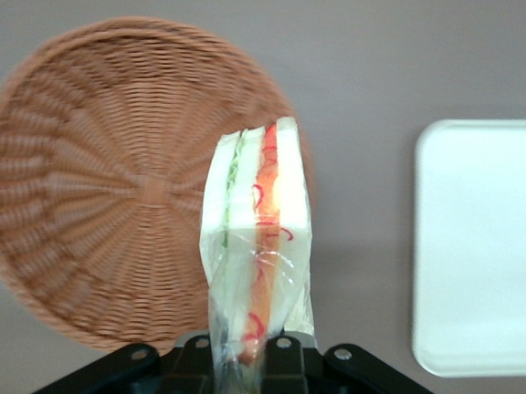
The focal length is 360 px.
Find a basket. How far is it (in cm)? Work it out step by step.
Position in the image: (103, 178)
Edges: (52, 325), (178, 23)
Size in the image = sqrt((178 - 52)^2 + (325 - 23)^2) = 327 px
Actual size: about 28.4 cm
Distance = focal length * actual size / size in the image = 360 * 28.4 / 327 = 31.3 cm
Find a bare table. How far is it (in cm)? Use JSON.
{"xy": [369, 61], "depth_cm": 35.6}
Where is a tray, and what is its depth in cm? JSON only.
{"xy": [496, 243], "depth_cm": 37.0}
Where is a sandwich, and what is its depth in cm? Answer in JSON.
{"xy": [257, 253], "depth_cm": 14.5}
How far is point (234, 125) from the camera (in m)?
0.34
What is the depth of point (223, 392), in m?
0.12
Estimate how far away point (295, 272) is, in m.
0.14
